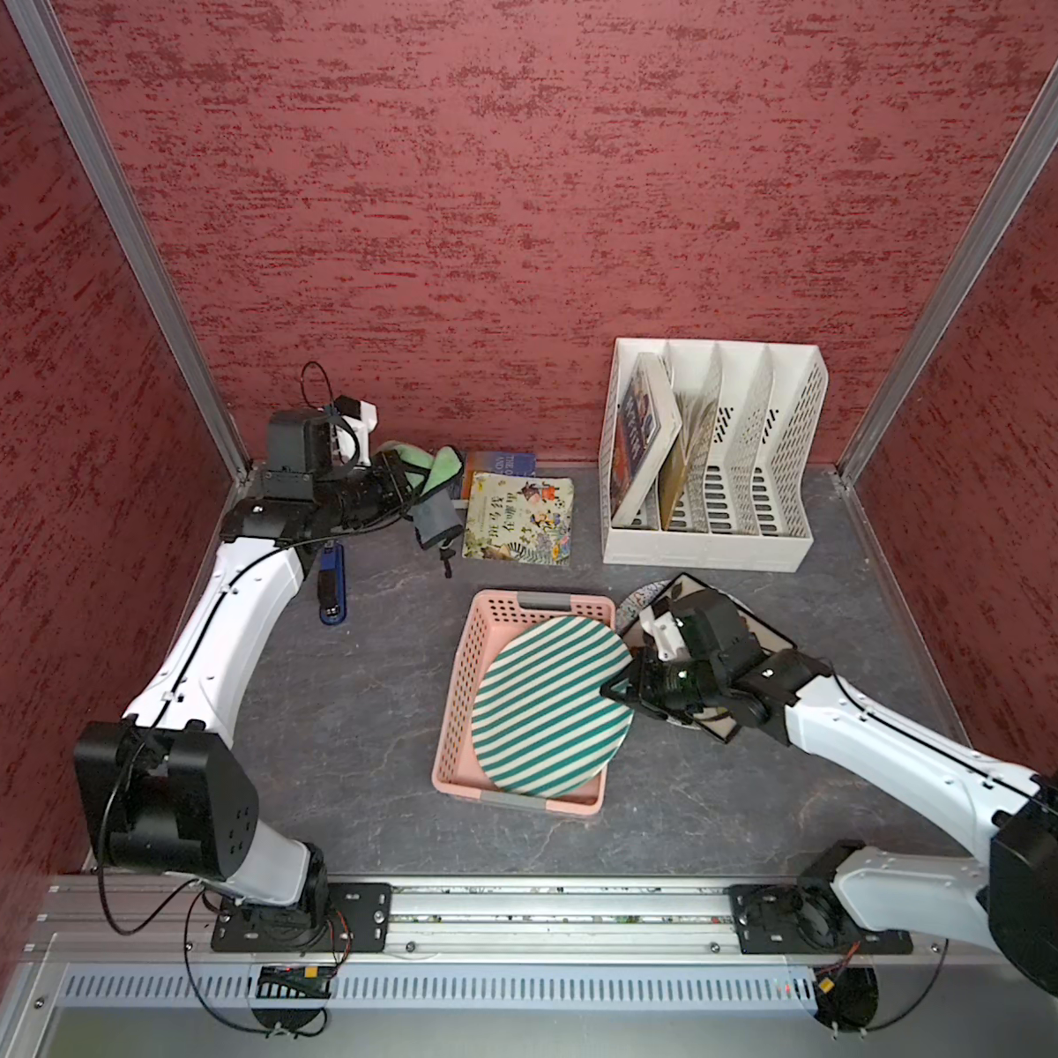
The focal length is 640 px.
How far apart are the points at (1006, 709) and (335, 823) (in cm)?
92.0
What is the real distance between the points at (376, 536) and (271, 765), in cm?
40.6
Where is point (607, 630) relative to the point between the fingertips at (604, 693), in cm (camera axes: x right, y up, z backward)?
1.0, 7.3, -4.8
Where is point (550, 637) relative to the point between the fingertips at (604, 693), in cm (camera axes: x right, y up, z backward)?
-6.4, 5.4, -10.0
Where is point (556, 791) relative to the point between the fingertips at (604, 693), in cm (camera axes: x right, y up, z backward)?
-6.5, -10.5, 5.2
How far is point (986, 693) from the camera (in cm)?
92.1
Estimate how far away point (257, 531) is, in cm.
56.4
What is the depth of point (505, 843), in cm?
81.2
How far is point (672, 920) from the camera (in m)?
0.768
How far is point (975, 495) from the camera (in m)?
0.942
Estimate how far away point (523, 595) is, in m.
0.933
